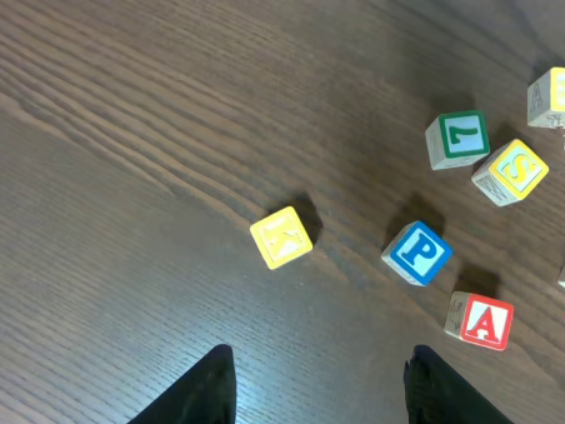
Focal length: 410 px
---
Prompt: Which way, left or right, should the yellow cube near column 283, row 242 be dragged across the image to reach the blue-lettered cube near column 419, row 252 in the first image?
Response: Right.

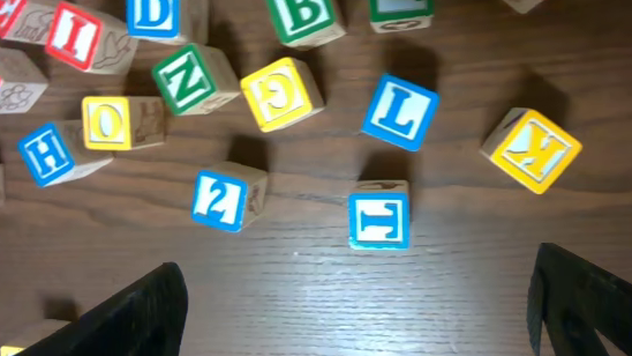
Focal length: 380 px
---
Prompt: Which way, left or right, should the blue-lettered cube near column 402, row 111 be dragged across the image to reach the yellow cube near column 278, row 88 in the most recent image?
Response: Left.

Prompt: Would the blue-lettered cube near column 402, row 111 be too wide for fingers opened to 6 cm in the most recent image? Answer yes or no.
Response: No.

